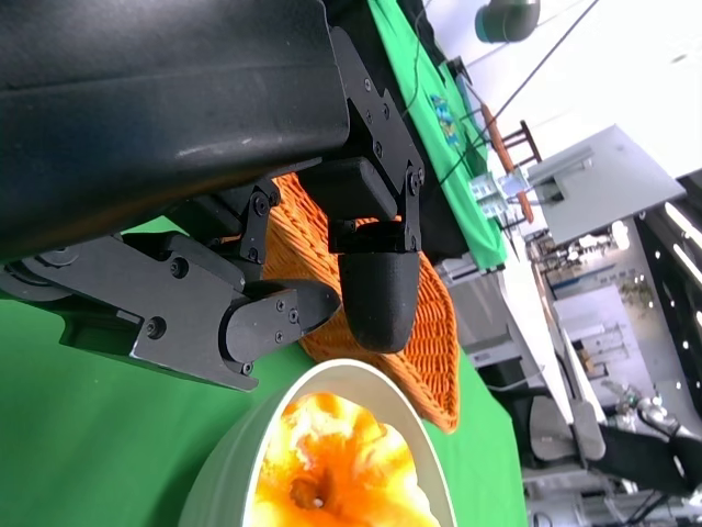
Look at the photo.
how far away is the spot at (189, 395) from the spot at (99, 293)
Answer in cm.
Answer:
21.9 centimeters
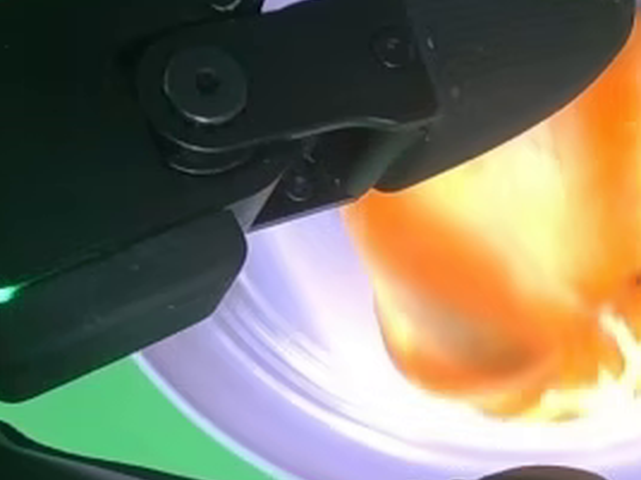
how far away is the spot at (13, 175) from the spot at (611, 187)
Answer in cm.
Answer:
11.3 centimeters
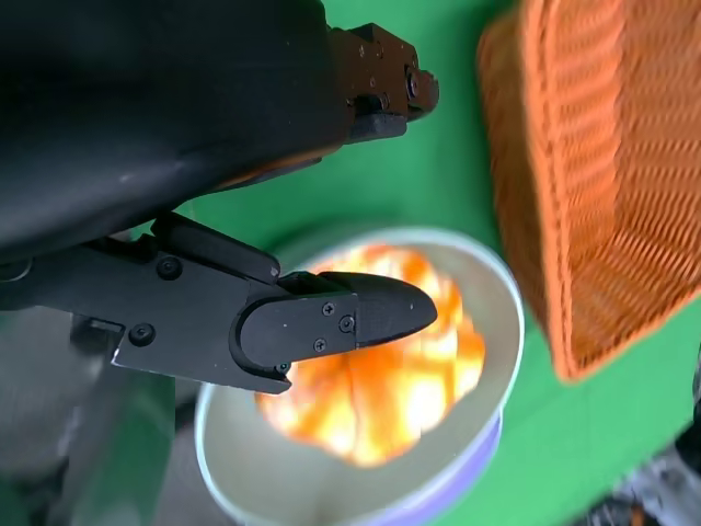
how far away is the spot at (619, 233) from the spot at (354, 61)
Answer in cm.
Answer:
37.6 centimeters
